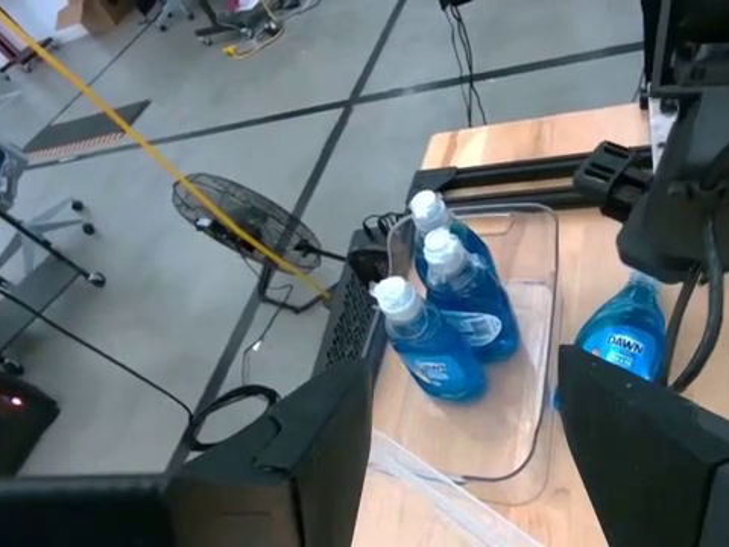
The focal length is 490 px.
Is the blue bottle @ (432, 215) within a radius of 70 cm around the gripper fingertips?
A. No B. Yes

B. Yes

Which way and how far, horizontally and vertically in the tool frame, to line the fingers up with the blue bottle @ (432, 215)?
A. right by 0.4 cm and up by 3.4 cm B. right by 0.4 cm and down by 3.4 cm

B. right by 0.4 cm and down by 3.4 cm

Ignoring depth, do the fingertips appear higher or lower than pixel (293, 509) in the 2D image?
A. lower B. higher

B. higher

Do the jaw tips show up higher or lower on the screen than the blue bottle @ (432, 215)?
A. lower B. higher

A. lower

